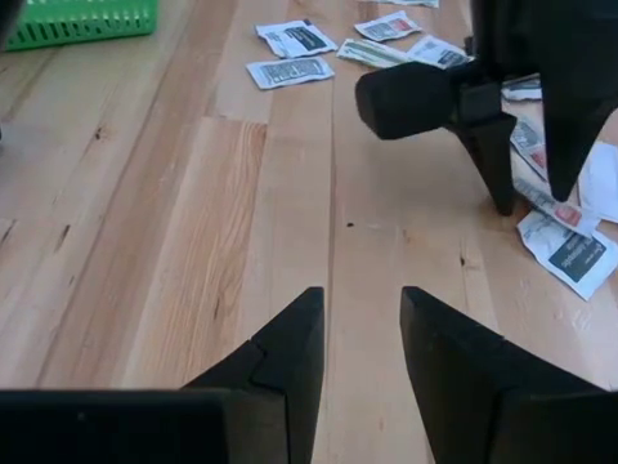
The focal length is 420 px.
Operator: the spot at pixel [98, 330] or the spot at pixel [280, 76] nearer to camera
Robot: spot at pixel [98, 330]
Operator: I'm trying to figure out if the spot at pixel [173, 271] or the spot at pixel [173, 380] is closer to the camera. Which?
Robot: spot at pixel [173, 380]
Operator: How far off is the spot at pixel [231, 275] from whoever took this picture, in centimeters?
Robot: 21.5
